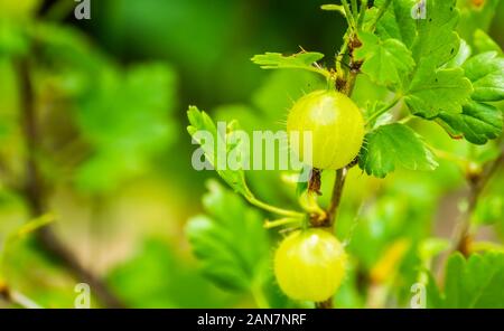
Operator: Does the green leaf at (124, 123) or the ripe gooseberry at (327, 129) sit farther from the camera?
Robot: green leaf
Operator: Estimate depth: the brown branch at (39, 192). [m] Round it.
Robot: 0.39
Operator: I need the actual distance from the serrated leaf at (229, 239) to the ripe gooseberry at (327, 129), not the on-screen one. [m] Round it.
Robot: 0.09
